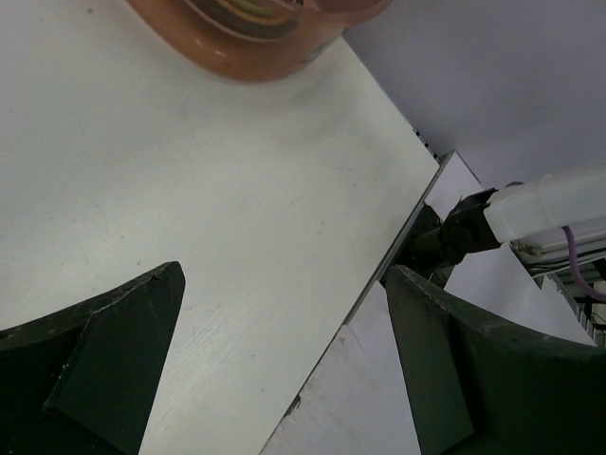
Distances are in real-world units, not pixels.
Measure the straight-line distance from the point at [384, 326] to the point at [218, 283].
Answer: 25.0 cm.
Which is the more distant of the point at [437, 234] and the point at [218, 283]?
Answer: The point at [437, 234].
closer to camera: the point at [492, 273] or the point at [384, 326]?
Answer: The point at [384, 326].
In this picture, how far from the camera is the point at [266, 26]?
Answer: 51.7 cm.
